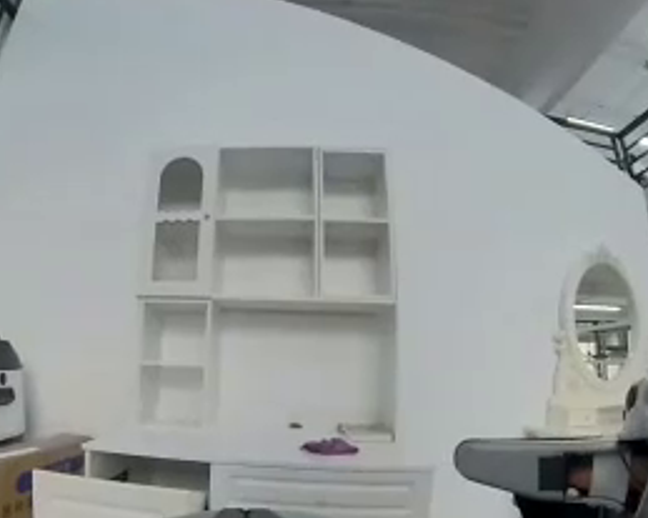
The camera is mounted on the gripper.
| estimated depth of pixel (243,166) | 1.6 meters |
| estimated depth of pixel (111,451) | 0.8 meters |
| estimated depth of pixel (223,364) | 1.5 meters |
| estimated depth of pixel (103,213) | 1.6 meters |
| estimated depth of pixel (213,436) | 1.1 meters |
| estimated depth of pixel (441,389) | 1.6 meters |
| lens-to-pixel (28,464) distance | 0.8 meters |
